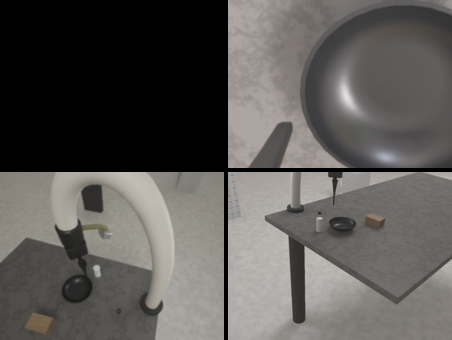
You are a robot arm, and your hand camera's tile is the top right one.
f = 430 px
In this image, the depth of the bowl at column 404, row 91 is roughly 11.6 inches.
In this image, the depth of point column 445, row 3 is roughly 10.5 inches.
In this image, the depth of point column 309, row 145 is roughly 13.1 inches.
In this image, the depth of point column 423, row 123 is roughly 12.0 inches.
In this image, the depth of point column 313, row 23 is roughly 11.2 inches.
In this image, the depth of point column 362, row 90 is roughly 11.8 inches.
